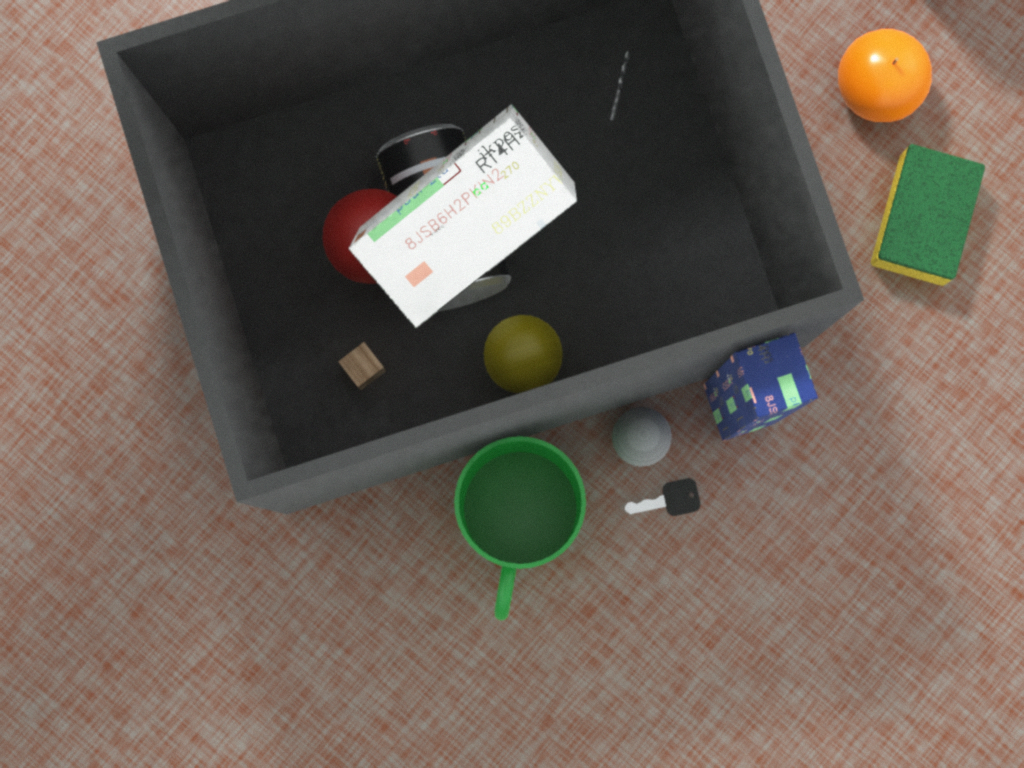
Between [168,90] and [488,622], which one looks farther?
[488,622]

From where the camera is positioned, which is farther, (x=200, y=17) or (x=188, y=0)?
(x=188, y=0)

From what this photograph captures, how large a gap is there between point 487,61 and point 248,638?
462mm

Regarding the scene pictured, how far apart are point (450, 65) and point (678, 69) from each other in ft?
0.56

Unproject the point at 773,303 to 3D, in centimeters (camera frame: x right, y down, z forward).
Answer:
(19.3, -5.9, 126.0)

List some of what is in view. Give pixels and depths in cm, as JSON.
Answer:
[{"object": "box", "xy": [760, 386], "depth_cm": 106.4}, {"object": "block", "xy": [362, 366], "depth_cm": 123.3}]

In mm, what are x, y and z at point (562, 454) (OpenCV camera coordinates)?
(34, 47, 1144)

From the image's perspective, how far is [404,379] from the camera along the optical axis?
4.120 ft

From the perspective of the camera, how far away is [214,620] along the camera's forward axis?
1.24 meters

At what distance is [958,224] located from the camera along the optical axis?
1.24 m

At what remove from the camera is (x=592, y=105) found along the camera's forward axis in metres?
1.28

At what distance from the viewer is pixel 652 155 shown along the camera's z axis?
1.27 meters

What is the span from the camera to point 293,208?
4.167ft

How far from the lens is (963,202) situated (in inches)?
48.74

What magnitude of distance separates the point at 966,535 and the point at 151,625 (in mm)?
596

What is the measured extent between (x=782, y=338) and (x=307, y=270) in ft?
1.25

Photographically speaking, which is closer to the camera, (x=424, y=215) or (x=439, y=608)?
(x=424, y=215)

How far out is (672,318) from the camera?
1.26m
